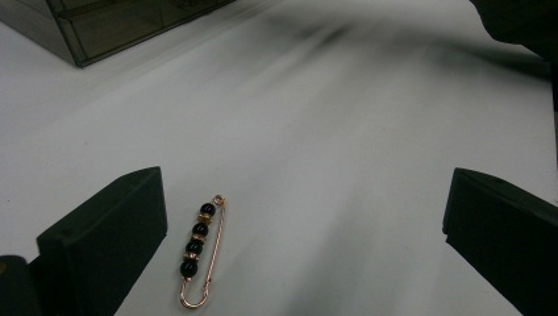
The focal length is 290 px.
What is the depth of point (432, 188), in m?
0.180
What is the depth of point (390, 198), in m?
0.171
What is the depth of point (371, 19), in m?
0.331
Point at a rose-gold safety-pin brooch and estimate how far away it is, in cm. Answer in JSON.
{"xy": [200, 231], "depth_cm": 13.6}
